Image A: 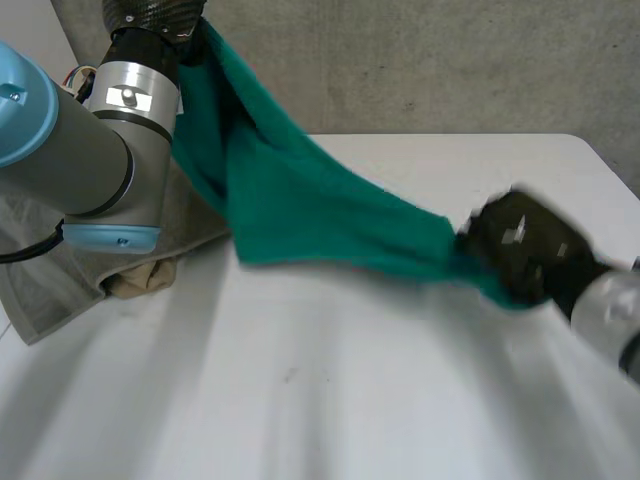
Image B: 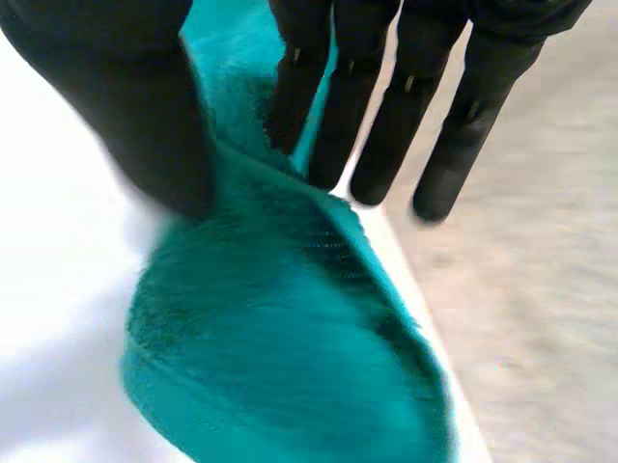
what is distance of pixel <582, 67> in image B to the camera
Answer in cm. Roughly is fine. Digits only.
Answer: 59
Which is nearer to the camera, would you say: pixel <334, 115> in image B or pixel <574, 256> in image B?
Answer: pixel <334, 115> in image B
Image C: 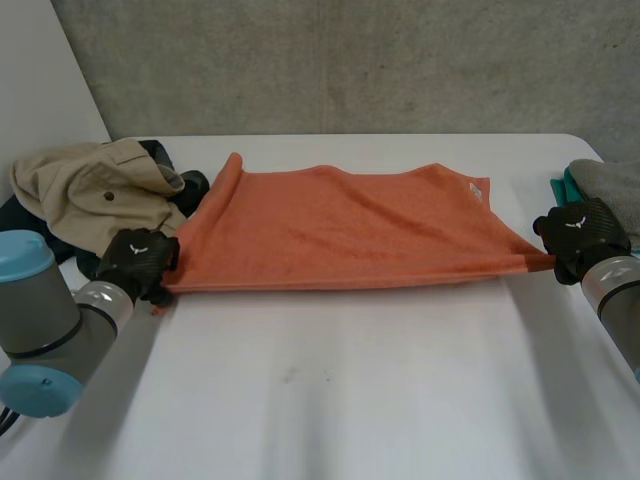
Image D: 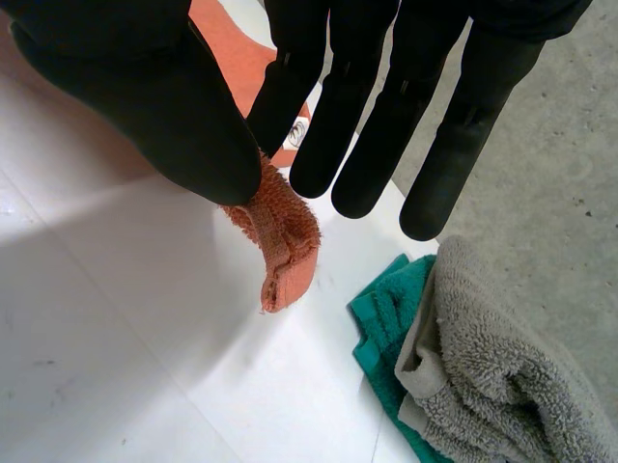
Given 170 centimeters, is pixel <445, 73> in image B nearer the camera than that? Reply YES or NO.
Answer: YES.
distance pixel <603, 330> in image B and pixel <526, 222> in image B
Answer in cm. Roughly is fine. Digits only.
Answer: 19
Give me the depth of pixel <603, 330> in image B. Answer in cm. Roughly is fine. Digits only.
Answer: 55
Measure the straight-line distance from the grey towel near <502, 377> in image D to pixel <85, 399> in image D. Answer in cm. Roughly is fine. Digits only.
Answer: 19
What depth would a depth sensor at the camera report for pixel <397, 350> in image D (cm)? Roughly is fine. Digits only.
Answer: 28
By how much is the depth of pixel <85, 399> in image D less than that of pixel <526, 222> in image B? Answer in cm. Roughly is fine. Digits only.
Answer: 48
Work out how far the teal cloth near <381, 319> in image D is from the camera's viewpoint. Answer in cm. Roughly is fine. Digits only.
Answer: 28
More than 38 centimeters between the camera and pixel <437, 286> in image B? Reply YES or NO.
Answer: YES.
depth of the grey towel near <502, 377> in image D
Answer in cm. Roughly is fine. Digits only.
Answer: 20
